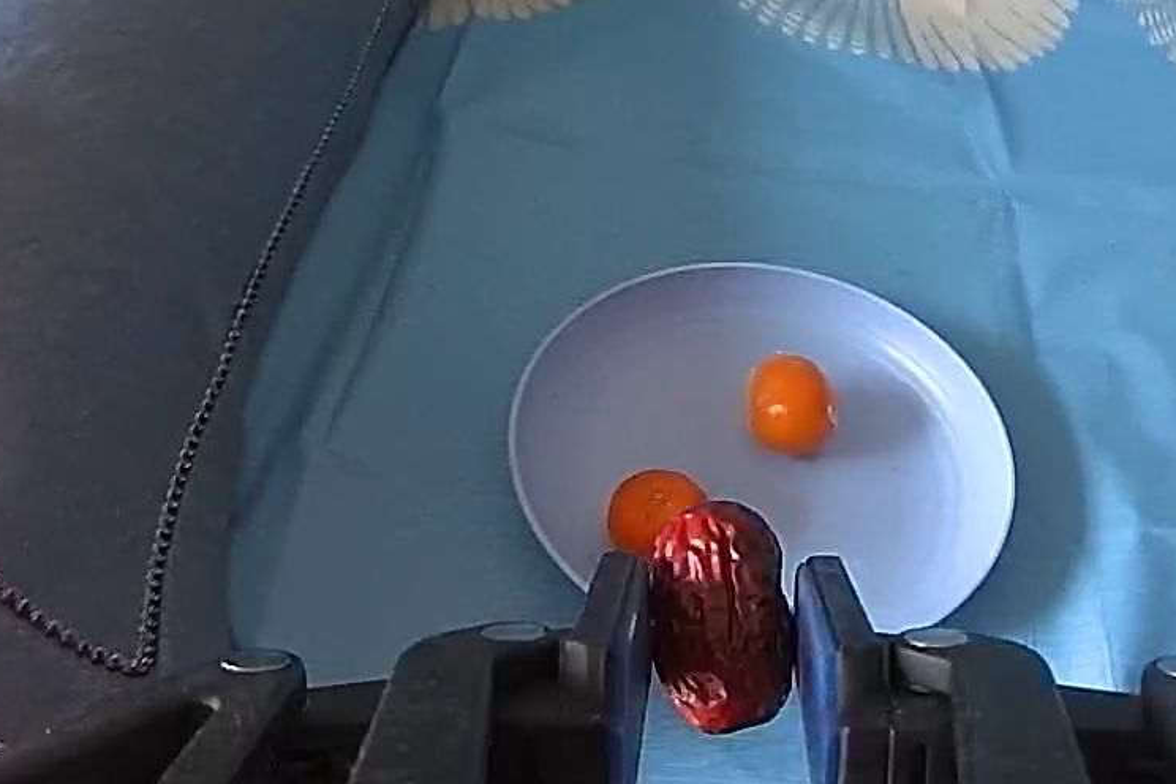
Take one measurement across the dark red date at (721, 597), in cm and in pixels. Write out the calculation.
Actual size ≈ 2.8 cm
Edge pixels: (720, 503), (724, 732)
Size in pixels = √((724 - 720)² + (732 - 503)²) = 229 px
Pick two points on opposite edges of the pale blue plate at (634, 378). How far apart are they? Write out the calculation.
Actual size ≈ 20.1 cm
Edge pixels: (515, 401), (1014, 474)
Size in pixels = √((1014 - 515)² + (474 - 401)²) = 504 px
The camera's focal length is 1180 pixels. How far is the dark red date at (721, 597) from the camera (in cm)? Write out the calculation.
Depth = focal length × actual size / size in pixels = 1180 × 2.8 / 229 = 14.4 cm
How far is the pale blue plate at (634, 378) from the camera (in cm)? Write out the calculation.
Depth = focal length × actual size / size in pixels = 1180 × 20.1 / 504 = 47.1 cm
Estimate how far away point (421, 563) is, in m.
0.41
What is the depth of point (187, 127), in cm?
41.0
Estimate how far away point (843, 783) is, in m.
0.10
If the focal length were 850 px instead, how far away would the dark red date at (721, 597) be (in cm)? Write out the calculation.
Depth = focal length × actual size / size in pixels = 850 × 2.8 / 229 = 10.4 cm
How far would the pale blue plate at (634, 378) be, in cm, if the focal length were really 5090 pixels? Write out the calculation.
Depth = focal length × actual size / size in pixels = 5090 × 20.1 / 504 = 203.0 cm
